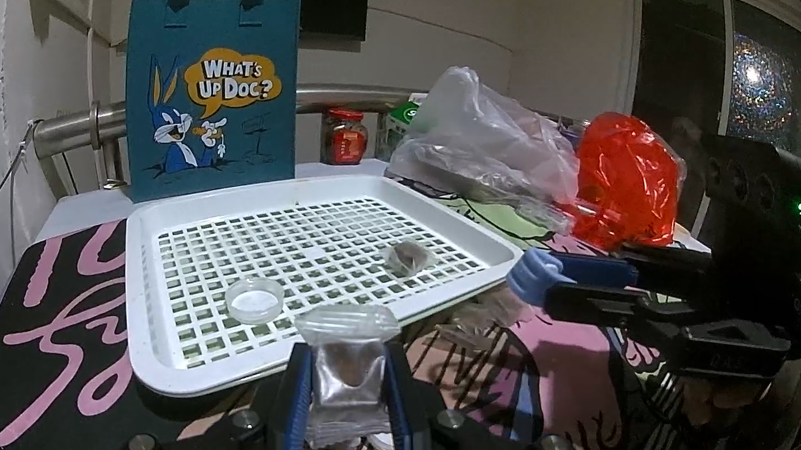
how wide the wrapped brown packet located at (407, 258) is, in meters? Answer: Around 0.036 m across.
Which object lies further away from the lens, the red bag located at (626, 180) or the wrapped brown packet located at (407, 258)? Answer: The red bag, by depth.
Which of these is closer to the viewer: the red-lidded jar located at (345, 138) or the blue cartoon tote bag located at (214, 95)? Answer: The blue cartoon tote bag is closer to the camera.
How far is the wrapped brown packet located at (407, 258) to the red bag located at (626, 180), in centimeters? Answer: They're about 37.2 cm apart.
